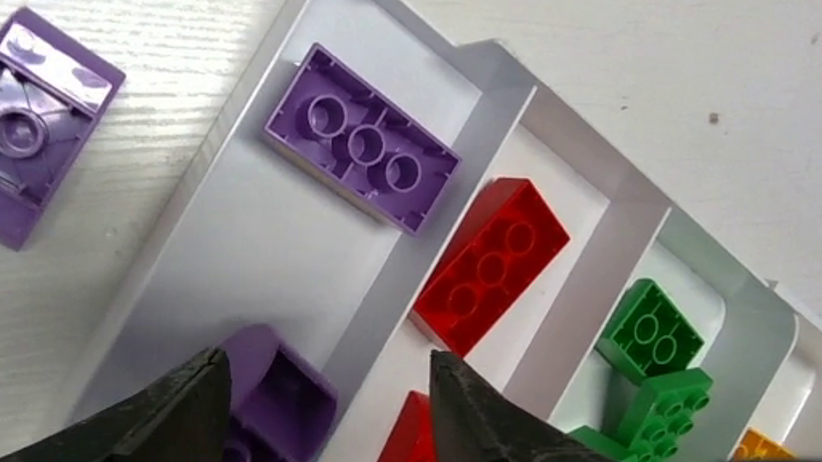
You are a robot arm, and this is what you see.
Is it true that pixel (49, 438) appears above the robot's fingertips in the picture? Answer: no
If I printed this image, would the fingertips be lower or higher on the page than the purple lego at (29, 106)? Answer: lower
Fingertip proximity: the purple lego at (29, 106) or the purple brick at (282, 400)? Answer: purple brick
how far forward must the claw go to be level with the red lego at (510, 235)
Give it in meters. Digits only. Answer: 0.084
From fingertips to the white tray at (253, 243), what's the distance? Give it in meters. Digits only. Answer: 0.082
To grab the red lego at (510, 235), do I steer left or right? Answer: right
